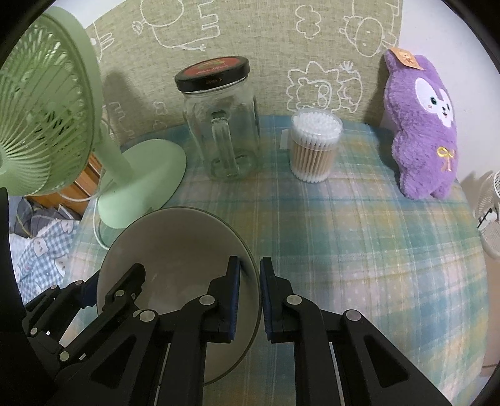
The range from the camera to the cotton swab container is 171 mm.
